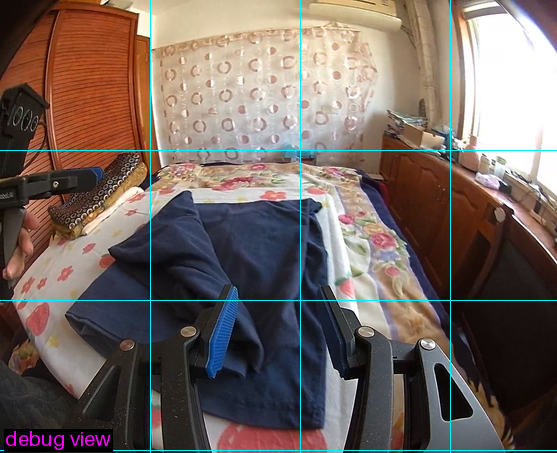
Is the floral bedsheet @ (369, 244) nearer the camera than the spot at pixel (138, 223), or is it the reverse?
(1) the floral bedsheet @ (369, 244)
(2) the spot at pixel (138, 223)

(2) the spot at pixel (138, 223)

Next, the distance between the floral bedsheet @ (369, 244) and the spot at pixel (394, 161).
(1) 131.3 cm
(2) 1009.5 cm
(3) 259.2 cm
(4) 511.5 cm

(1) 131.3 cm

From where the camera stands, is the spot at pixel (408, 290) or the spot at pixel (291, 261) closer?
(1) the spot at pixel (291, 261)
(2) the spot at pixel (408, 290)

(1) the spot at pixel (291, 261)

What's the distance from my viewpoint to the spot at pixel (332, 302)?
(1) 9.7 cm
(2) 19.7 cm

(1) 9.7 cm

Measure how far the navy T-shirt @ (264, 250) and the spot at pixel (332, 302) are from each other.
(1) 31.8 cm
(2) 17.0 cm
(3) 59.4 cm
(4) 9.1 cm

(2) 17.0 cm

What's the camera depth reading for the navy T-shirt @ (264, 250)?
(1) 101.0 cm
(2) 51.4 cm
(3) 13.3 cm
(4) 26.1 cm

(4) 26.1 cm

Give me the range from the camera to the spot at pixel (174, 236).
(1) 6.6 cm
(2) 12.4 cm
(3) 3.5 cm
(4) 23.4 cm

(4) 23.4 cm

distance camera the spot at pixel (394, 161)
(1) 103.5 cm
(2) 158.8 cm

(2) 158.8 cm

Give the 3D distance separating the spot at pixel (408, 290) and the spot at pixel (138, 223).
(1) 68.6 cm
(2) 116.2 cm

(1) 68.6 cm

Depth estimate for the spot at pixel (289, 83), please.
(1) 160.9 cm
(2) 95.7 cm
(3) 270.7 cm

(1) 160.9 cm

